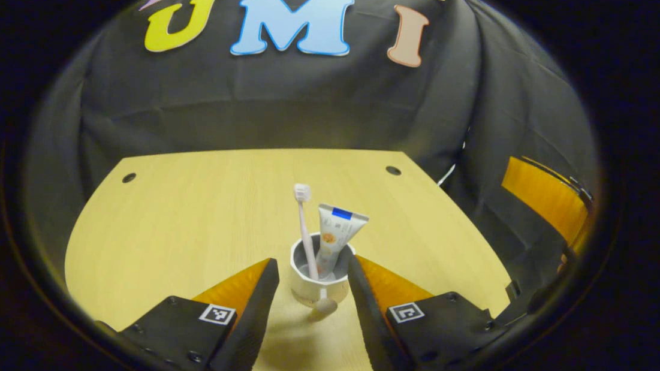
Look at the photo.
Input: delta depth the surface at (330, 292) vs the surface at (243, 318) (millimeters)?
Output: 158 millimeters
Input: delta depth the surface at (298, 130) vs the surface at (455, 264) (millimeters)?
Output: 290 millimeters
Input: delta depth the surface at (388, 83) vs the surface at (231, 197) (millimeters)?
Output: 158 millimeters
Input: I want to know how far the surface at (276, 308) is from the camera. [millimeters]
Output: 241 millimeters
